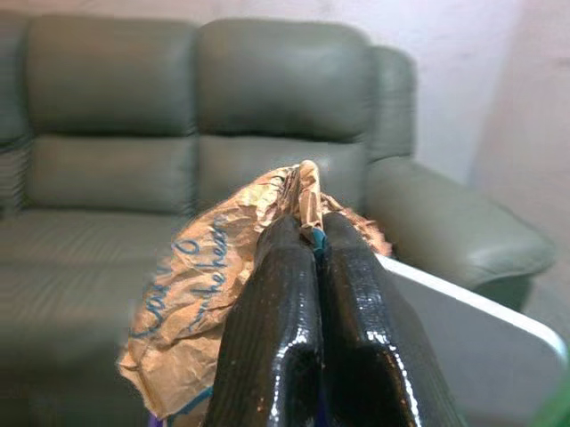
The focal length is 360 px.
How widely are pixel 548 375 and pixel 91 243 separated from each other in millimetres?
921

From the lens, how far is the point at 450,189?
91.2 cm

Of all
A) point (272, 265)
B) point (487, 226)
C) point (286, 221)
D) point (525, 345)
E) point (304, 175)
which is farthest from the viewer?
point (487, 226)

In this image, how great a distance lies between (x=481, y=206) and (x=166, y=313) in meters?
0.899

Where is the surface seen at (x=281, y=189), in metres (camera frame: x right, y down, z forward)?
(0.000, -0.008, 0.136)

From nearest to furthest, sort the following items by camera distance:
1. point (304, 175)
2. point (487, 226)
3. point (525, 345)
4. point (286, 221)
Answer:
point (286, 221)
point (304, 175)
point (525, 345)
point (487, 226)

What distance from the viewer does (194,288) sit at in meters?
0.119

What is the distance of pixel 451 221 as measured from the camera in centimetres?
82.3

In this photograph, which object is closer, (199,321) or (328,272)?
(328,272)

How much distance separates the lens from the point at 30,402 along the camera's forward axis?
2.586 feet

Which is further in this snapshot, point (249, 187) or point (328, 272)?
point (249, 187)

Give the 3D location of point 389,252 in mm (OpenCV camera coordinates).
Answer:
(259, 98, 874)

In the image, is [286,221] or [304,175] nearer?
[286,221]

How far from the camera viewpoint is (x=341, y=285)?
0.216 ft

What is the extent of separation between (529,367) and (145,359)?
46.7cm

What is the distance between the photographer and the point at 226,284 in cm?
12.1

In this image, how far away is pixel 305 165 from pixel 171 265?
59mm

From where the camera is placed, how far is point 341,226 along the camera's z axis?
0.087m

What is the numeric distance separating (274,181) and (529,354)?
0.431m

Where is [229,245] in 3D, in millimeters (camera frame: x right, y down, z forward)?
(-19, 12, 131)

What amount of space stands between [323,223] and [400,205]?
868 mm

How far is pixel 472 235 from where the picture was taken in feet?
2.612

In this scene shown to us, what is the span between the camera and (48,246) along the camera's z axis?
2.898 ft
